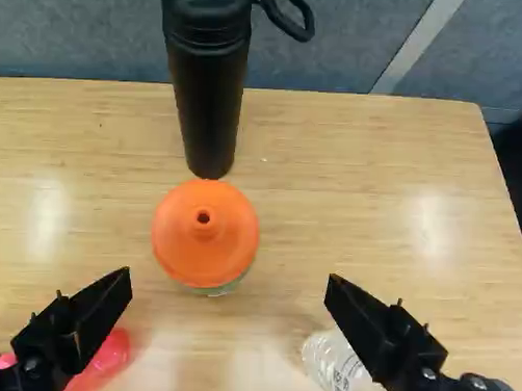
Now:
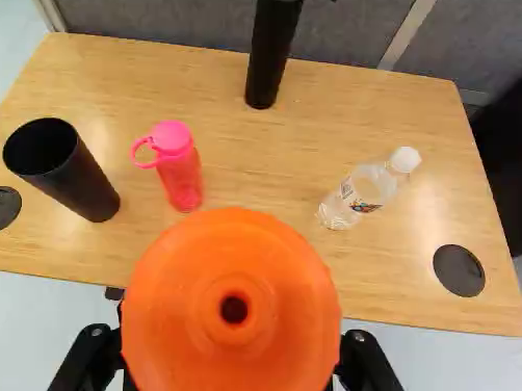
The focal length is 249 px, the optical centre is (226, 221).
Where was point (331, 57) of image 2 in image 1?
[309, 80]
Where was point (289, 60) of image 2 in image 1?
[248, 94]
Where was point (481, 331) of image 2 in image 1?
out of view
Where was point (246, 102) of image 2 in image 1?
[192, 170]
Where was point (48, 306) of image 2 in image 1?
hidden
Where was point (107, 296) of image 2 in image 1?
hidden
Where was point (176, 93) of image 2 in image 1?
[89, 164]
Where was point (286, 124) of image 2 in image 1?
[251, 201]
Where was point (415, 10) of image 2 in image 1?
[432, 13]
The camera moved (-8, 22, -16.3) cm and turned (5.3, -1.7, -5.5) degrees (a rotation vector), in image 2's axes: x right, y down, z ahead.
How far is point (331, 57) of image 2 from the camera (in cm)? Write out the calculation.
In image 1: (309, 80)
Lens distortion: small
Without the rotation = (309, 80) rotated by (-5.3, 1.7, 5.5) degrees = (325, 116)
Disparity in y = 116 − 57 = 59 px
Pixels from centre = 116 − 221 = -105 px
Depth = (focal length × move down − pixels from centre × move ahead) / disparity = (249 × 22 − (-105) × (-16.3)) / 59 = (5478 − 1711.5) / 59 = 3766.5 / 59 = 63.8 cm
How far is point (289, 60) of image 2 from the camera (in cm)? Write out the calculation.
In image 1: (248, 94)
Lens distortion: small
Without the rotation = (248, 94) rotated by (-5.3, 1.7, 5.5) degrees = (265, 124)
Disparity in y = 124 − 60 = 64 px
Pixels from centre = 124 − 221 = -97 px
Depth = (focal length × move down − pixels from centre × move ahead) / disparity = (249 × 22 − (-97) × (-16.3)) / 64 = (5478 − 1581.1) / 64 = 3896.9 / 64 = 60.9 cm
